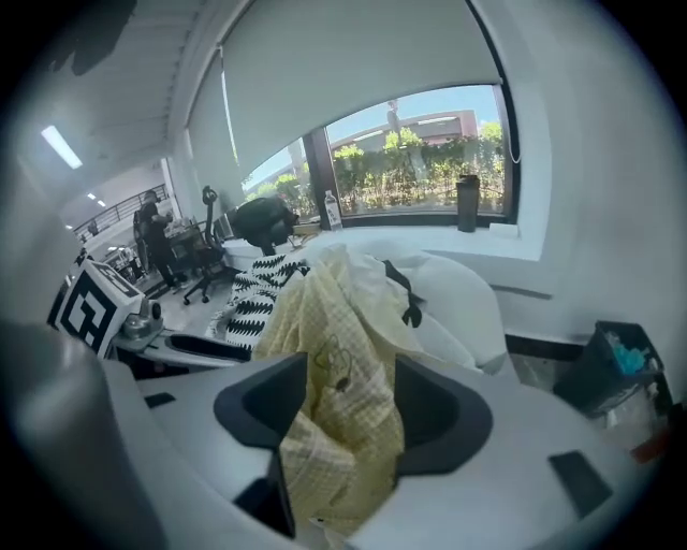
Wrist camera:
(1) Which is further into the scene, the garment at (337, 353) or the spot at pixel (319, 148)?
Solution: the spot at pixel (319, 148)
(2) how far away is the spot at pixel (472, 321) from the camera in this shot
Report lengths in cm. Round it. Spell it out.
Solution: twenty-one centimetres
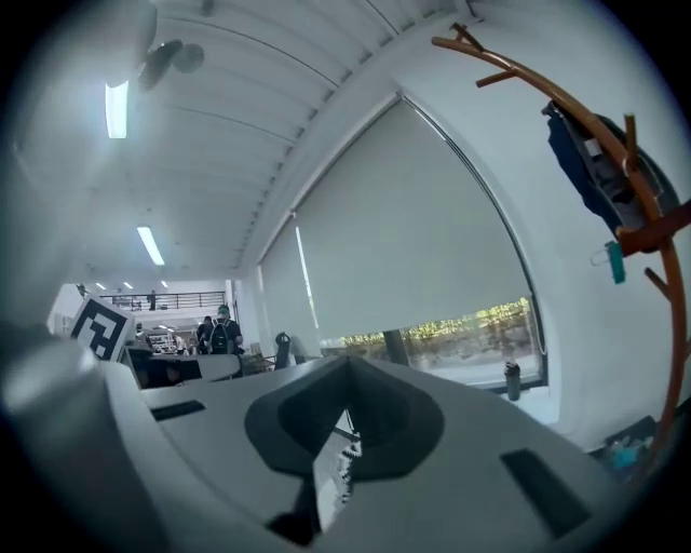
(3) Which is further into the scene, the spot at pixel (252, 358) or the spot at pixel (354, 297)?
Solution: the spot at pixel (252, 358)
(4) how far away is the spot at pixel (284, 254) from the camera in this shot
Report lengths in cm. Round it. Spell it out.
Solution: two hundred twenty-one centimetres
